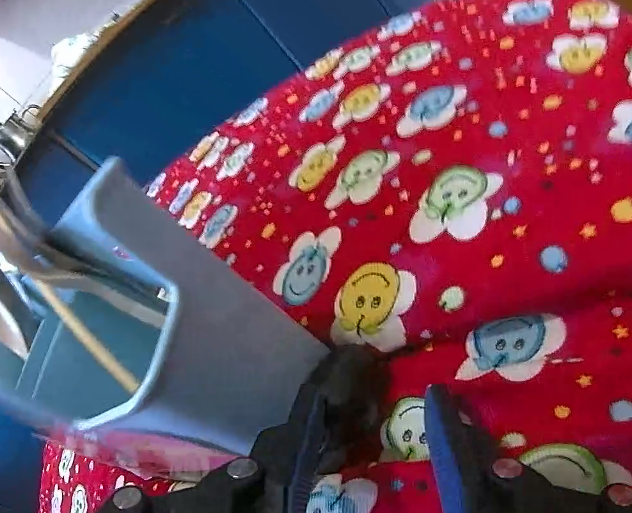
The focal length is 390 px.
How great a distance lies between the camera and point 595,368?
0.091 metres

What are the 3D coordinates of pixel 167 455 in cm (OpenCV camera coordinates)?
(-5.4, 6.7, 11.7)

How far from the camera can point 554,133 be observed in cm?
13.2

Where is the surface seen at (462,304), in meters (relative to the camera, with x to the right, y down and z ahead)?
(0.049, 0.016, 0.125)

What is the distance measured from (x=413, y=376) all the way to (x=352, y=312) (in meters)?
0.034

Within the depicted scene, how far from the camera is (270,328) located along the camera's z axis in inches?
5.22

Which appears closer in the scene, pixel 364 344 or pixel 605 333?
pixel 605 333

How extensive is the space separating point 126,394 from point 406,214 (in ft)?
0.422

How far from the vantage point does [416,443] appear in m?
0.120

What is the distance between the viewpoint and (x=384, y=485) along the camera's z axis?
0.104 meters

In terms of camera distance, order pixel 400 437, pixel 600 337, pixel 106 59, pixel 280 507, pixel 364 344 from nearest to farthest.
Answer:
pixel 280 507 → pixel 600 337 → pixel 400 437 → pixel 364 344 → pixel 106 59

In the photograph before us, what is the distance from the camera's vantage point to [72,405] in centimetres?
10.4

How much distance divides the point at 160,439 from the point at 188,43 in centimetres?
79.8

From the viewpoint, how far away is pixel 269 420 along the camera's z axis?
117 millimetres

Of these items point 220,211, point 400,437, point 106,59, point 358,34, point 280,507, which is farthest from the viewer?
point 358,34

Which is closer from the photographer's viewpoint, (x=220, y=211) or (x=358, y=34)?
(x=220, y=211)

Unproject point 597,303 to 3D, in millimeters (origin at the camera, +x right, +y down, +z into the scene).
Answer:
(90, 13, 103)

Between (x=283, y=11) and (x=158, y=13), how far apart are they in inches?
11.97

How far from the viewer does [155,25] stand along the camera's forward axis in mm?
633

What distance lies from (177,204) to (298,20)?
2.357 ft

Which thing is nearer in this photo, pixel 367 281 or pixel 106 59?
pixel 367 281

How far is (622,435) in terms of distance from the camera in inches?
2.73

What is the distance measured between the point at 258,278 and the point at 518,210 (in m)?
0.130
